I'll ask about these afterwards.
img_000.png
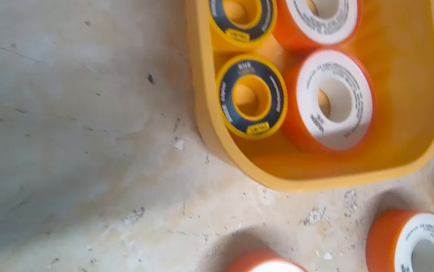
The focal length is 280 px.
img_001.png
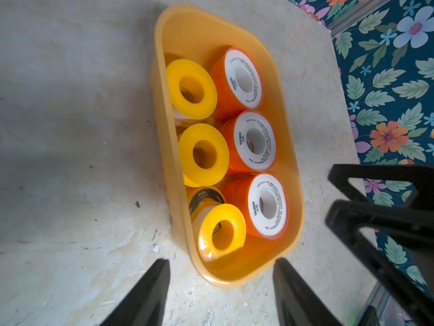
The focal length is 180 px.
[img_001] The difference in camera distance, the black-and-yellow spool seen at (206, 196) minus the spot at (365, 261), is 108 millimetres.
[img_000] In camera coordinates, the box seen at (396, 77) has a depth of 202 millimetres.
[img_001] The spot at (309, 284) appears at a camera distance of 73 millimetres.
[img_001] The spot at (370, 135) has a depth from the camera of 571 millimetres.
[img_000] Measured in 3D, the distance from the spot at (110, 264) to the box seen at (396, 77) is 228 millimetres.
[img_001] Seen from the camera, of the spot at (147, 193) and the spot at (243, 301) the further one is the spot at (243, 301).
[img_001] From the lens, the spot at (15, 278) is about 134 millimetres away.
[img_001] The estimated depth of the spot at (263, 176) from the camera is 211 millimetres.
